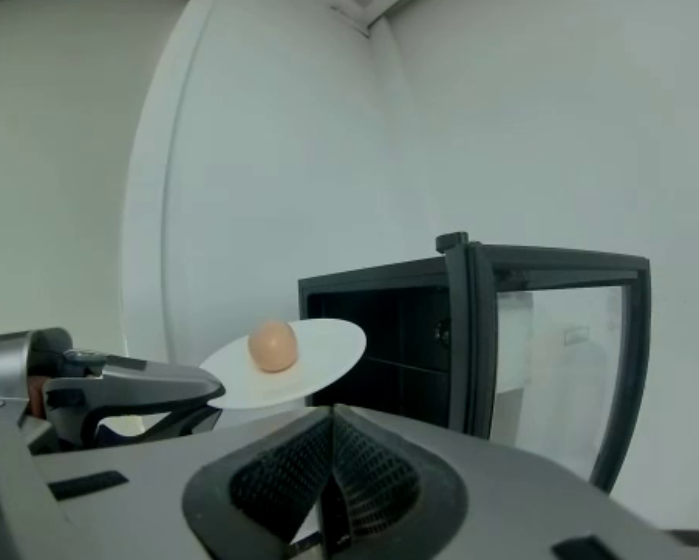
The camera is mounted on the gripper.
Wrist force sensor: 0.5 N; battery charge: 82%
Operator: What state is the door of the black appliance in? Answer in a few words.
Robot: Wide open
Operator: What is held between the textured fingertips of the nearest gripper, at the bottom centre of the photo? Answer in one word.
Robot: Nothing
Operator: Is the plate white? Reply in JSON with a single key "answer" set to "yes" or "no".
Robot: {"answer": "yes"}
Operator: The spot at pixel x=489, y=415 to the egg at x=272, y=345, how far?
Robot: 8 in
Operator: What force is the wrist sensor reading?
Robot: The wrist force sensor reads 0.5 N.
